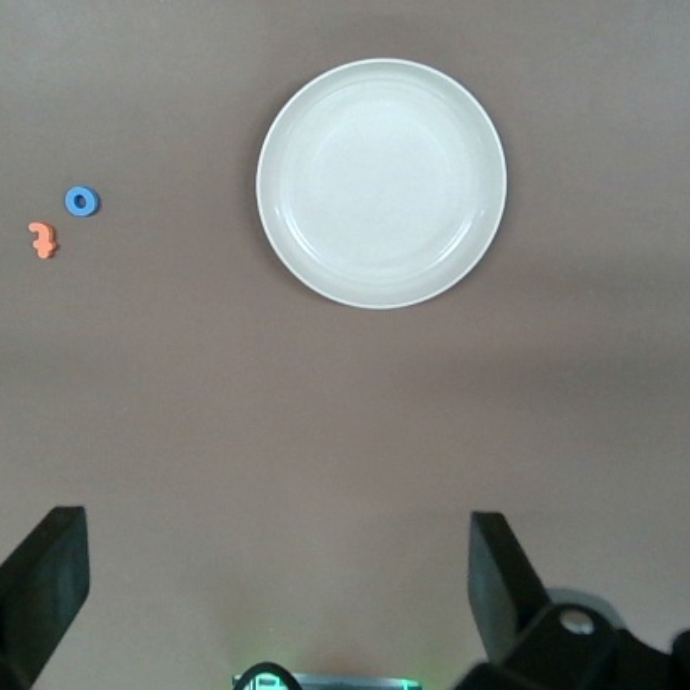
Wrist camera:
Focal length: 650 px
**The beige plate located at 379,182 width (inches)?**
7.9 in

